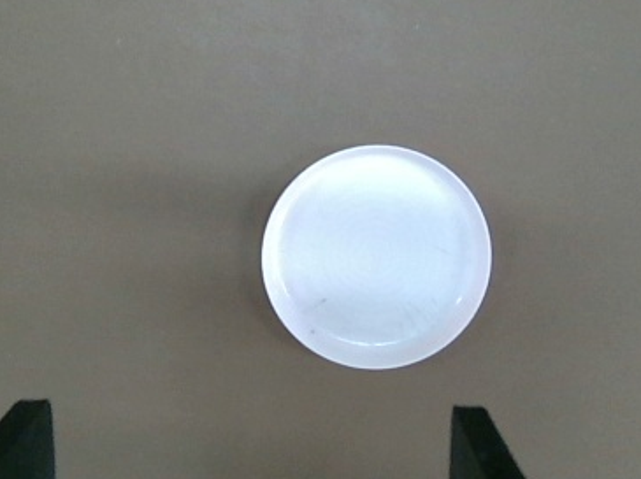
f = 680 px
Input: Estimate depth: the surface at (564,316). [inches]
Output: Approximately 23.0 in.
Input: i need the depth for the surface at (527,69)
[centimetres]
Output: It's roughly 54.3 cm from the lens.
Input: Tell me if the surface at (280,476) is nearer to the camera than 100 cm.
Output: Yes.
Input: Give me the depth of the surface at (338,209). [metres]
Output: It's about 0.561 m away.
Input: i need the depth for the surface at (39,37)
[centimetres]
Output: Around 53.5 cm.
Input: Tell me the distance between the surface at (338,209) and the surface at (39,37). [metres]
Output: roughly 0.282 m
